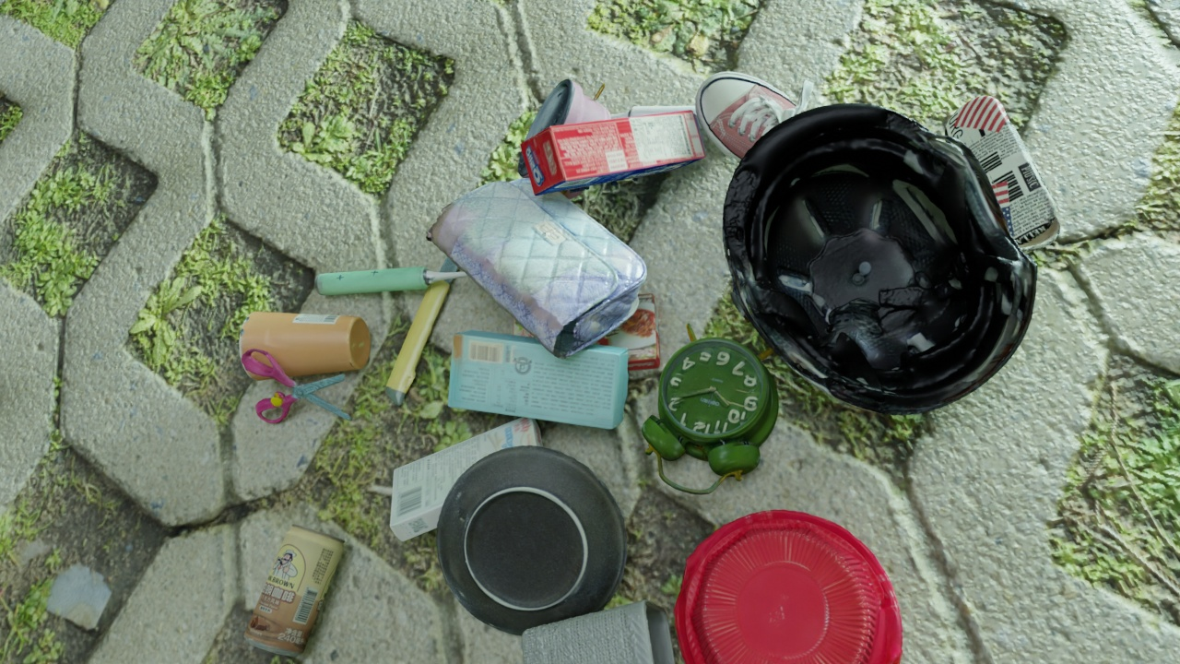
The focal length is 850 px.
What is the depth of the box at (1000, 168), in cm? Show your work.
Opposite edges: (964, 103), (1051, 241)
Actual span ≈ 15.7 cm
Span in the image = sqrt((1051 - 964)^2 + (241 - 103)^2) = 163 px
Distance = focal length * actual span / span in the image = 850 * 15.7 / 163 = 81.9 cm
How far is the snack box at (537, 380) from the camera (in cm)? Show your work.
Opposite edges: (450, 370), (627, 389)
Actual span ≈ 17.7 cm
Span in the image = sqrt((627 - 450)^2 + (389 - 370)^2) = 178 px
Distance = focal length * actual span / span in the image = 850 * 17.7 / 178 = 84.5 cm
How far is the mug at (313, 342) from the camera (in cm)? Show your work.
Opposite edges: (239, 343), (371, 349)
Actual span ≈ 14.6 cm
Span in the image = sqrt((371 - 239)^2 + (349 - 343)^2) = 132 px
Distance = focal length * actual span / span in the image = 850 * 14.6 / 132 = 94.0 cm
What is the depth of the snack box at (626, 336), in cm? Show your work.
Opposite edges: (513, 333), (656, 321)
Actual span ≈ 14.9 cm
Span in the image = sqrt((656 - 513)^2 + (333 - 321)^2) = 144 px
Distance = focal length * actual span / span in the image = 850 * 14.9 / 144 = 88.0 cm
